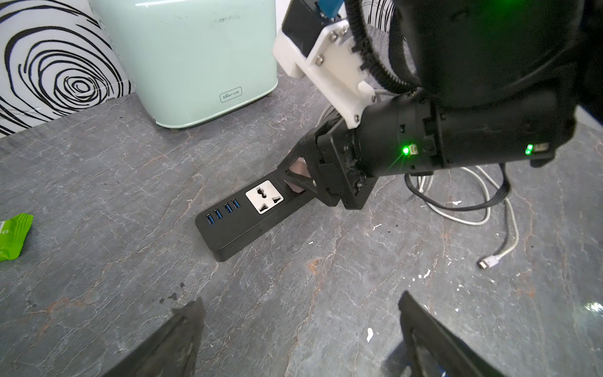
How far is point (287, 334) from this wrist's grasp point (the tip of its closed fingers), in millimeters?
138

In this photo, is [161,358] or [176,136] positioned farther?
[176,136]

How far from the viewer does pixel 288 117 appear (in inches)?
15.10

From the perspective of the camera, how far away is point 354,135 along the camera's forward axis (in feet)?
0.55

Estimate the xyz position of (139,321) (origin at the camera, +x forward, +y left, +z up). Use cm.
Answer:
(20.2, 15.4, -11.8)

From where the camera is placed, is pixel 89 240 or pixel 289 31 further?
pixel 89 240

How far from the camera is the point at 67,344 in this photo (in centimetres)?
18.9

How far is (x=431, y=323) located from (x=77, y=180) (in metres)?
0.40

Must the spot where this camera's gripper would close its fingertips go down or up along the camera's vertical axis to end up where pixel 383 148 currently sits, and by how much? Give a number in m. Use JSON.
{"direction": "up", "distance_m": 0.079}

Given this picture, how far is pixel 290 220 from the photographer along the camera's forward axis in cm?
27.2

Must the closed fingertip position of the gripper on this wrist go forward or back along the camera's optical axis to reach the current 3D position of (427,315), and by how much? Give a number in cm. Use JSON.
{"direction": "back", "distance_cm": 1.7}

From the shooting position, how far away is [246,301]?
0.22m

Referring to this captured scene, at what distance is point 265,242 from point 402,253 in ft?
0.55

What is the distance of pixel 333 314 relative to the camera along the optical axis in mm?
219

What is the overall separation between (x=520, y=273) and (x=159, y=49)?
1.641ft

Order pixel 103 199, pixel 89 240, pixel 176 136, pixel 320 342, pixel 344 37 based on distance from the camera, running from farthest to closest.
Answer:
pixel 176 136, pixel 103 199, pixel 89 240, pixel 320 342, pixel 344 37

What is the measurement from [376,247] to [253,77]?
1.003ft

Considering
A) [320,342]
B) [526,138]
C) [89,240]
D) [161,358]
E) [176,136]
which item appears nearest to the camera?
[161,358]

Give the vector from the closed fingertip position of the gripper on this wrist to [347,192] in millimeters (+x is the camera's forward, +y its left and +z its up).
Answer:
(74, -39, 49)

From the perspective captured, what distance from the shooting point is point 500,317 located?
230 mm

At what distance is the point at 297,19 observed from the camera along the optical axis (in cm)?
14.2

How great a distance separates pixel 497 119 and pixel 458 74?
0.04 meters

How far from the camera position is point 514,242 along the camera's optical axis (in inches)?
10.97

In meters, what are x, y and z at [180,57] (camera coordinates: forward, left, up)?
(0.260, 0.147, 0.154)

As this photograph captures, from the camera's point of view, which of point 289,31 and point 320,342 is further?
point 320,342

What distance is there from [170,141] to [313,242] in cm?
26.4

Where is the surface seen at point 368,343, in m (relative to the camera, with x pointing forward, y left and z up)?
(0.208, -0.068, -0.141)
